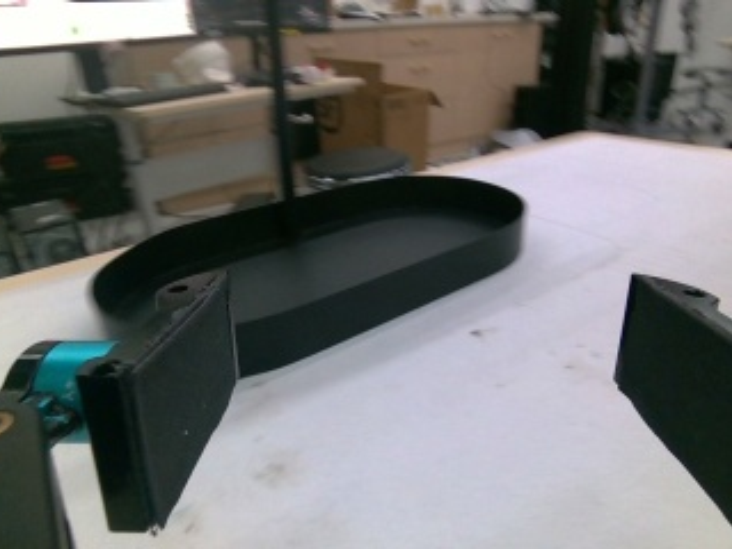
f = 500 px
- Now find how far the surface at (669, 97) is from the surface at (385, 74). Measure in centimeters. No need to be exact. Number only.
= 209
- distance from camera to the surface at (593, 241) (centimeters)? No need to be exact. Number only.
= 36
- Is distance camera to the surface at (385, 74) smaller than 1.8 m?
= Nope.
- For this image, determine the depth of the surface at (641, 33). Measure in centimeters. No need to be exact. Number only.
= 316
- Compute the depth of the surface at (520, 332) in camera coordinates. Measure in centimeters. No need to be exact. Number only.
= 26
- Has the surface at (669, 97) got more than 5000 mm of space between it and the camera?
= Nope.
